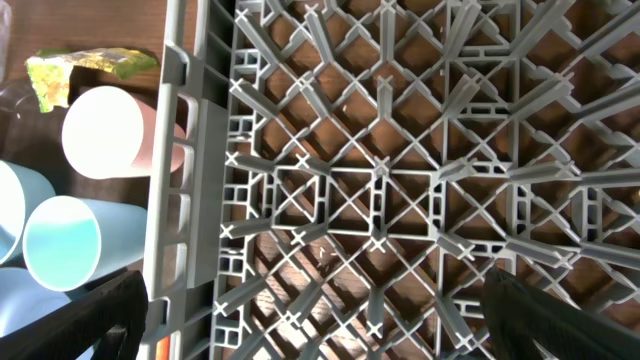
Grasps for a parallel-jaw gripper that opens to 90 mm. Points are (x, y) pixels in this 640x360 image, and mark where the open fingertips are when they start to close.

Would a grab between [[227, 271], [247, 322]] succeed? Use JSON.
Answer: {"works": true}

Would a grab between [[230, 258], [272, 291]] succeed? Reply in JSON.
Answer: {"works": false, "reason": "misses"}

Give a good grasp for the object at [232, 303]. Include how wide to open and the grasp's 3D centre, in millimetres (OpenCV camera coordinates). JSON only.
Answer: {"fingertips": [[206, 304], [268, 288]], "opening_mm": 53, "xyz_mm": [-61, 91, 248]}

